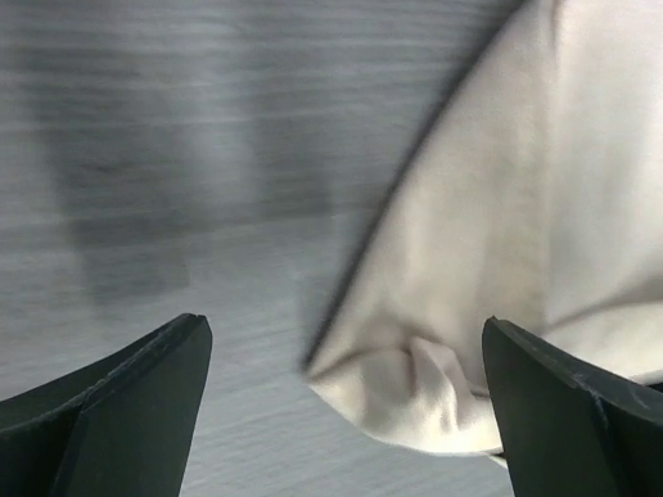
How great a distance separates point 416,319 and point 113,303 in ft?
0.388

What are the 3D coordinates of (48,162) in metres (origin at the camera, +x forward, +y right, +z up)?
(0.141, -0.077, 0.023)

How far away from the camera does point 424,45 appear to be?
7.01 inches

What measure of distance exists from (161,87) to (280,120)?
0.037 m

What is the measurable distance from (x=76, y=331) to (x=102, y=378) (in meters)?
0.072

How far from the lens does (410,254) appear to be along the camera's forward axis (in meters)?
0.202

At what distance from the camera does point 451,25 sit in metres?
0.180

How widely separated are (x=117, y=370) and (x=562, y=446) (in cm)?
8.7

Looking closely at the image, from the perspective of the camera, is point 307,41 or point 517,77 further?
point 517,77

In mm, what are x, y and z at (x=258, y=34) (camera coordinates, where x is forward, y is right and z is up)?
(154, -21, 64)

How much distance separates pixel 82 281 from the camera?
155 mm

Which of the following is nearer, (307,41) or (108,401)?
(108,401)

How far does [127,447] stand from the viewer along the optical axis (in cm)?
9.6

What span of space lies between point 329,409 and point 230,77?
13.6cm

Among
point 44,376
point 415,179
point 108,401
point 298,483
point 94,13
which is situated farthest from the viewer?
point 298,483

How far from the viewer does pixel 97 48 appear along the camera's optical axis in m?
0.138

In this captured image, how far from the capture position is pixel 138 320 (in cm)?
16.6

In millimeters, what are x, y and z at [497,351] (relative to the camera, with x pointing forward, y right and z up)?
(133, 45, -28)

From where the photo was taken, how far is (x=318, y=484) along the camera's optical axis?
0.224 m

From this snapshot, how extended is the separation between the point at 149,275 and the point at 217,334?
33 millimetres

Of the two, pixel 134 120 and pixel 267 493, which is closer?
pixel 134 120

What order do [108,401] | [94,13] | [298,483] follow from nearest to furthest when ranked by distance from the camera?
1. [108,401]
2. [94,13]
3. [298,483]

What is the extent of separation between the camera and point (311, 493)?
0.737 feet
